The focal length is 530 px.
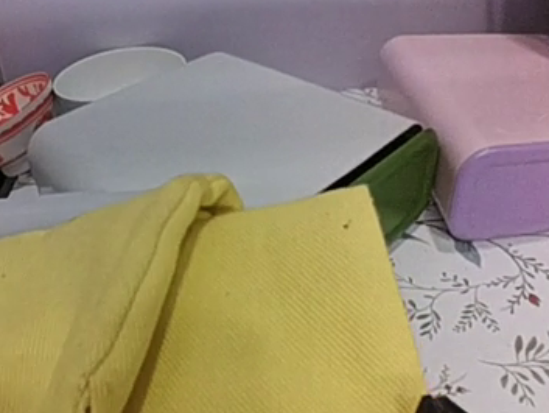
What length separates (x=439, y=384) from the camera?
0.264 metres

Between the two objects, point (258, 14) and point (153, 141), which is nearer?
point (153, 141)

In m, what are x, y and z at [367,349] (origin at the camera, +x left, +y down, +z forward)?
(-0.022, 0.034, 0.121)

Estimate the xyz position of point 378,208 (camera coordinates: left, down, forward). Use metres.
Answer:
(-0.060, 0.001, 0.305)

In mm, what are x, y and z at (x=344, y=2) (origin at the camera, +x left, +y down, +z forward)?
(-72, -196, 489)

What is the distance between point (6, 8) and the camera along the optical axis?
438 millimetres

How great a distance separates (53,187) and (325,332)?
0.246 metres

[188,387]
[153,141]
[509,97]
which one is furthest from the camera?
[509,97]

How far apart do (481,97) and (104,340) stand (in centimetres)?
32.2

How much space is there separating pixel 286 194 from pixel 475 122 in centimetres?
14.7

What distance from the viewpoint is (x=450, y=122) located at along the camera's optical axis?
1.105ft

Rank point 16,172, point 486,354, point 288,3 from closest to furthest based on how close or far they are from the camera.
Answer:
1. point 486,354
2. point 16,172
3. point 288,3

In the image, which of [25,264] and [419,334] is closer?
[25,264]

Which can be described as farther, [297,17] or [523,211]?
[297,17]

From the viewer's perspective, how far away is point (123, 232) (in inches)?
6.02

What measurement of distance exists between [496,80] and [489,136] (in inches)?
3.53

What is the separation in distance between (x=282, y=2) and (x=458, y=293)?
1.034 feet

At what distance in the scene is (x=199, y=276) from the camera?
0.144 m

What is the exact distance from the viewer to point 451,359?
0.277 meters

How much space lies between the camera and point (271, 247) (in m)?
0.151

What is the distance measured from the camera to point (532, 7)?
51.4 cm

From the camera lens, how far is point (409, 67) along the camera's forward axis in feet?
1.324
